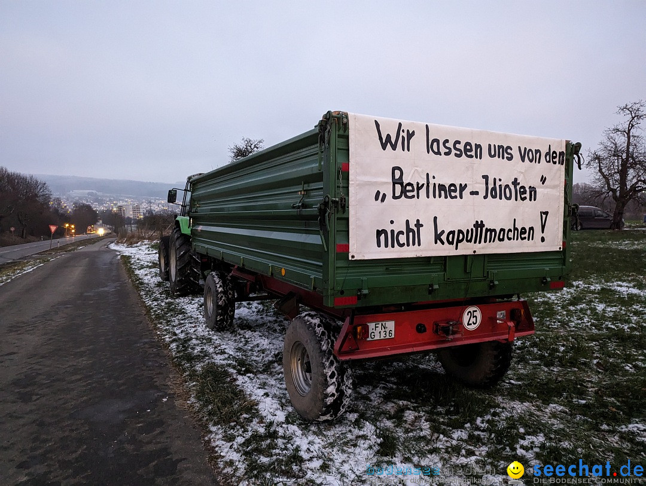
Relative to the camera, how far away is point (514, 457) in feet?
9.12

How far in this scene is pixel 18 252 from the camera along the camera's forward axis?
31.5 meters

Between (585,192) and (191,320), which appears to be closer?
(191,320)

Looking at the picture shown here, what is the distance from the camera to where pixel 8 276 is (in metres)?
13.8

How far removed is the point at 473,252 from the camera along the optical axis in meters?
3.28

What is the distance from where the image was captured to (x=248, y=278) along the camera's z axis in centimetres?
529

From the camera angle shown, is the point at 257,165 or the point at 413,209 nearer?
the point at 413,209

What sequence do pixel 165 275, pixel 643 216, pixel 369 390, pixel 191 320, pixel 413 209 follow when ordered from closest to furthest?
pixel 413 209
pixel 369 390
pixel 191 320
pixel 165 275
pixel 643 216

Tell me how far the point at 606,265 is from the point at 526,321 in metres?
9.27

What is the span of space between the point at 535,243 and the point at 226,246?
4016mm

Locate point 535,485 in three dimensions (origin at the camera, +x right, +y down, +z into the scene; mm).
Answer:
(1398, 1601, 2508)

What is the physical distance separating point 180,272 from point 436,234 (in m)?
6.52

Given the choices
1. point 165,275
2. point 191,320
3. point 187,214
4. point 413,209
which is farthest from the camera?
point 165,275

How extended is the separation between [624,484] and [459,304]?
1.64 metres

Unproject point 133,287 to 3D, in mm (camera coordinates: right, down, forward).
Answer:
(-5259, 1242, 10531)

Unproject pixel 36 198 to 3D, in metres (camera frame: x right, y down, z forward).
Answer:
(-50.34, -7.87, 66.75)

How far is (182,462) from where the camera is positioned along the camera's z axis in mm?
2830

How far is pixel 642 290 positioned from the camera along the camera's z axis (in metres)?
7.73

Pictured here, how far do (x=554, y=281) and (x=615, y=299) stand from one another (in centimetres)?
485

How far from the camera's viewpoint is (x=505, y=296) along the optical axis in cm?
400

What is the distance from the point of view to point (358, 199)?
2.91m

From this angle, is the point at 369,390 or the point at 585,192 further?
the point at 585,192

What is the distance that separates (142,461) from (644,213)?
61.3 m
